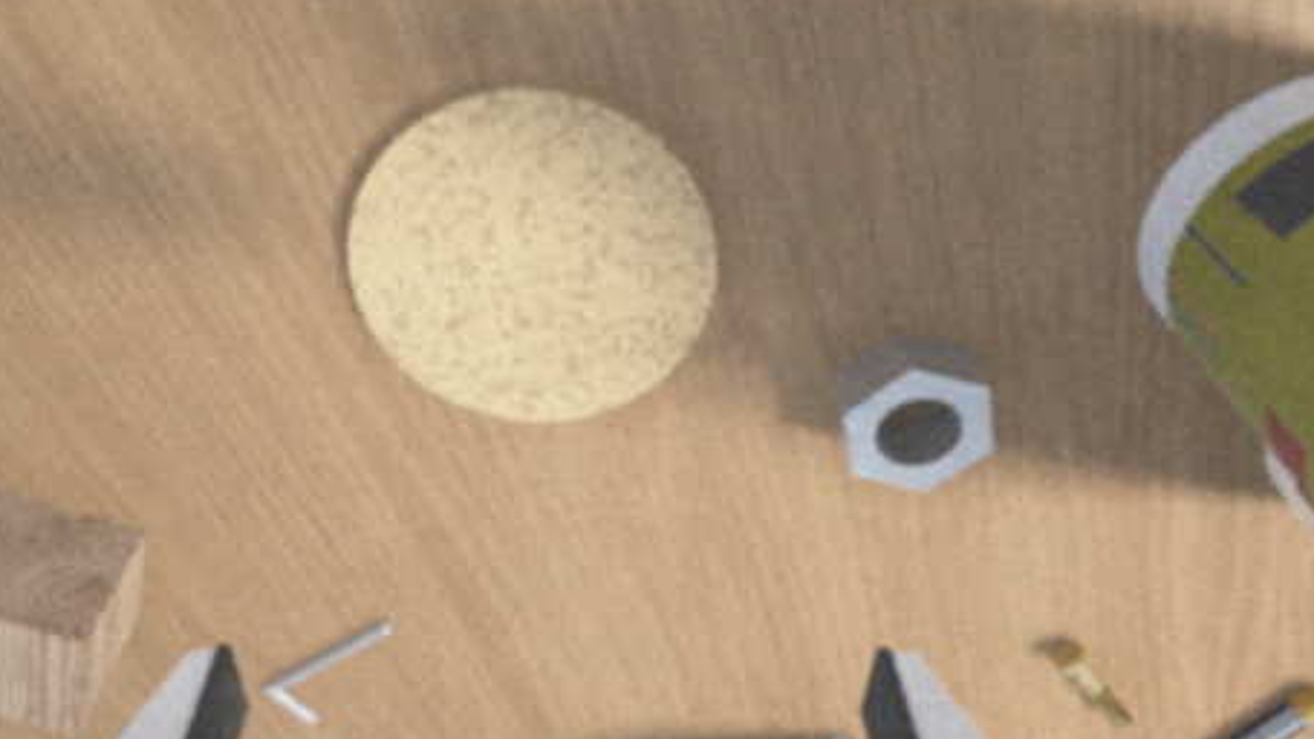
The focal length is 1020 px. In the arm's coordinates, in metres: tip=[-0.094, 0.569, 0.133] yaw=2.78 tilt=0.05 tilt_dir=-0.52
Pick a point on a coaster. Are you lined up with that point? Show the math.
Coaster: pixel (532, 252)
Spot straight below the gripper: (580, 298)
Error right in the image ≈ -0.011 m
Error up in the image ≈ 0.011 m
Image right, in the arm's axes = (cos(yaw), sin(yaw)) = (cos(2.78), sin(2.78)) = (-0.935, 0.354)
Image up, in the arm's axes = (-sin(yaw), cos(yaw)) = (-0.354, -0.935)
Move = error right × image right + error up × image up = -0.011 × (-0.935, 0.354) + 0.011 × (-0.354, -0.935) = (0.006, -0.014) m
Goal = tip + move = (-0.094, 0.569) + (0.006, -0.014) = (-0.088, 0.555) m
Distance to move = √(0.006² + (-0.014)²) = 0.015 m
Lined up (within 0.02 m)? 0.015 < 0.02, so yes
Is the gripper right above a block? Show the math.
Block: pixel (30, 613)
Spot straight below the gripper: (580, 298)
Error right in the image ≈ -0.143 m
Error up in the image ≈ -0.079 m
Image right, in the arm's axes = (cos(yaw), sin(yaw)) = (cos(2.78), sin(2.78)) = (-0.935, 0.354)
Image up, in the arm's axes = (-sin(yaw), cos(yaw)) = (-0.354, -0.935)
Move = error right × image right + error up × image up = -0.143 × (-0.935, 0.354) + (-0.079) × (-0.354, -0.935) = (0.162, 0.023) m
Goal = tip + move = (-0.094, 0.569) + (0.162, 0.023) = (0.068, 0.592) m
Distance to move = √(0.162² + 0.023²) = 0.164 m
Lined up (within 0.02 m)? 0.164 ≥ 0.02, so no
